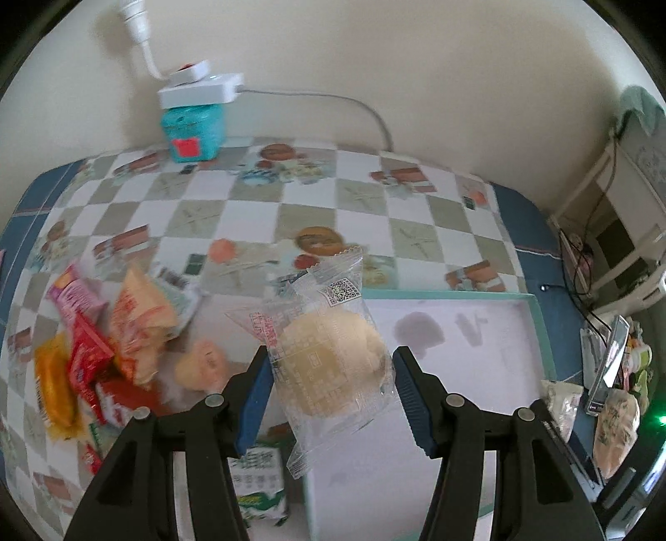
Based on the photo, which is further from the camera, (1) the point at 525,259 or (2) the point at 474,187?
(2) the point at 474,187

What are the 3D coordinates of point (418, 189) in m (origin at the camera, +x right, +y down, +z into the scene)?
(0.127, -0.143, 0.343)

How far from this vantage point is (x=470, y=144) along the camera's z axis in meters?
0.35

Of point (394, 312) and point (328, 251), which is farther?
point (328, 251)

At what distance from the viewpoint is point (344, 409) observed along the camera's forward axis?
11.0 centimetres

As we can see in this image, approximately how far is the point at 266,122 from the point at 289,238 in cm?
22.1

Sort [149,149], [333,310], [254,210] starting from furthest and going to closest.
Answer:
1. [149,149]
2. [254,210]
3. [333,310]

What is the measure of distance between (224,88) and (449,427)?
362 mm

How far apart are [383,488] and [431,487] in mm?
48

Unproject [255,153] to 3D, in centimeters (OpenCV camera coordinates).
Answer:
(-11.2, -19.6, 32.9)

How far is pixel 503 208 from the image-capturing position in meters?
0.38

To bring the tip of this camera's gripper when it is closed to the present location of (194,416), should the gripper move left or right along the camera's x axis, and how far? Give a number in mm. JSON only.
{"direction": "left", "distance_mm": 43}

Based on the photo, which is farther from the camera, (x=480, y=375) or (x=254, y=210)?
(x=254, y=210)

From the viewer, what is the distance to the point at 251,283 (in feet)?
0.78

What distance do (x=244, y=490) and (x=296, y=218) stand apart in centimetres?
27.0

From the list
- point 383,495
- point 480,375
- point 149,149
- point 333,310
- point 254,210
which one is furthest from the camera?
point 149,149

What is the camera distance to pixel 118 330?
14.4 cm

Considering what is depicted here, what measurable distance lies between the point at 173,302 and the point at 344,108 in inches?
13.47

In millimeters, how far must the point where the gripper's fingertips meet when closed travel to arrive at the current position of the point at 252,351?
105

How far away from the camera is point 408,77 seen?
0.855 feet

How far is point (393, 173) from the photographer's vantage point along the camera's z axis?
347 millimetres

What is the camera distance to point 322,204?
0.30m

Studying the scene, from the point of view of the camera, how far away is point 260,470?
14.4 centimetres

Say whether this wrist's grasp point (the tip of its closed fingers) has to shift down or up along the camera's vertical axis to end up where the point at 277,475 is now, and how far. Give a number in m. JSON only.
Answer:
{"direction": "down", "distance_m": 0.101}

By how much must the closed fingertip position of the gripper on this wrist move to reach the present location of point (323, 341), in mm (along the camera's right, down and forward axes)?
(-4, -9, -13)

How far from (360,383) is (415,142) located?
400 millimetres

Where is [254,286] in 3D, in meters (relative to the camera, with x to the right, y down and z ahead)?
(-0.073, 0.001, 0.236)
